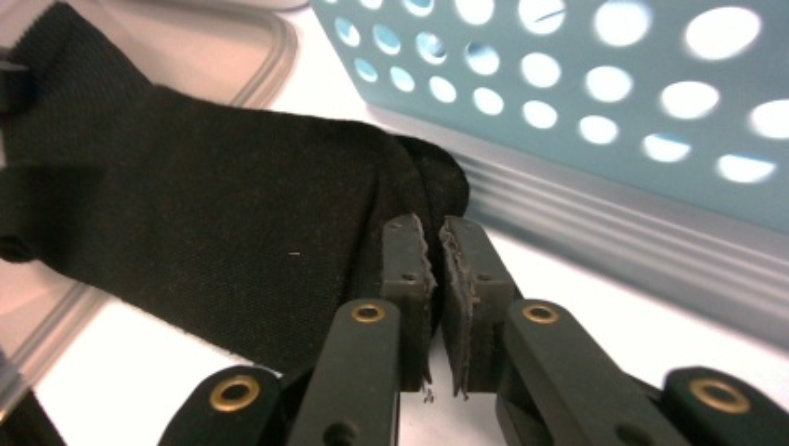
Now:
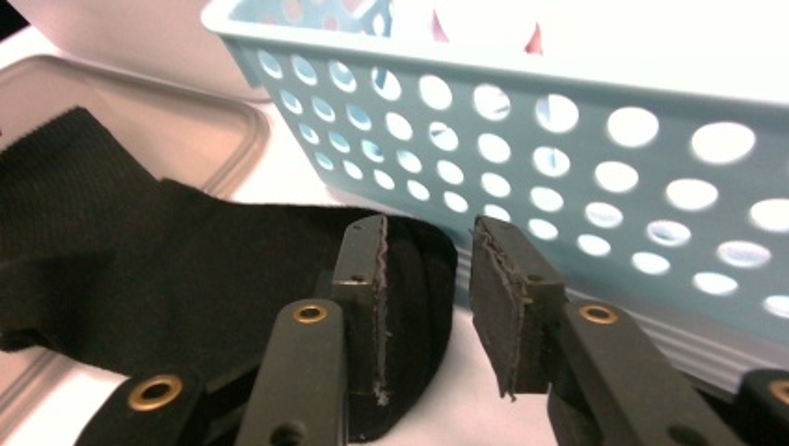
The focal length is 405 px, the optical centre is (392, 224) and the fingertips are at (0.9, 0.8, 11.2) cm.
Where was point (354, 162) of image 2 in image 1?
[405, 68]
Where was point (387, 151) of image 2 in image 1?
[451, 46]
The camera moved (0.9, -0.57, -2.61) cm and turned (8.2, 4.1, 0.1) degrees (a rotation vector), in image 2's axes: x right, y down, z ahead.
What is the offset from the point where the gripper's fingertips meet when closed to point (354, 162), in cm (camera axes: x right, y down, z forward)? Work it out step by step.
Match in image 1: (405, 68)
Lens distortion: small
With the camera's turn undone = (405, 68) rotated by (-8.2, -4.1, -0.1) degrees = (376, 131)
Shift in y = 131 - 162 = -31 px
Pixels from centre = 131 - 224 = -93 px
Depth = (focal length · move down - pixels from centre · move ahead) / shift = (405 · (-0.57) - (-93) · (-2.61)) / (-31) = (-230.85 - 242.73) / (-31) = -473.58 / (-31) = 15.3 cm
Right of the camera = (x - centre x) · depth / focal length = (354 - 392) · 15.3 / 405 = -1.4 cm
Down from the camera = (y - centre y) · depth / focal length = (162 - 224) · 15.3 / 405 = -2.3 cm
From the fingertips = (right, down, depth) - fingertips = (-1.4, -2.3, 15.3) - (0.9, 0.8, 11.2) = (-2.3, -3.1, 4.1) cm
If I closed now, would that point be between the fingertips? no
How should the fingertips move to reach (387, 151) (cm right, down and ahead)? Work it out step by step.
Match in image 1: (451, 46)
Lens distortion: small
With the camera's turn undone = (451, 46) rotated by (-8.2, -4.1, -0.1) degrees = (419, 112)
Shift in y = 112 - 151 = -39 px
Pixels from centre = 112 - 224 = -112 px
Depth = (focal length · move down - pixels from centre · move ahead) / shift = (405 · (-0.57) - (-112) · (-2.61)) / (-39) = (-230.85 - 292.32) / (-39) = -523.17 / (-39) = 13.4 cm
Right of the camera = (x - centre x) · depth / focal length = (387 - 392) · 13.4 / 405 = -0.2 cm
Down from the camera = (y - centre y) · depth / focal length = (151 - 224) · 13.4 / 405 = -2.4 cm
From the fingertips = (right, down, depth) - fingertips = (-0.2, -2.4, 13.4) - (0.9, 0.8, 11.2) = (-1.1, -3.2, 2.2) cm
If I closed now, would that point be between the fingertips? no
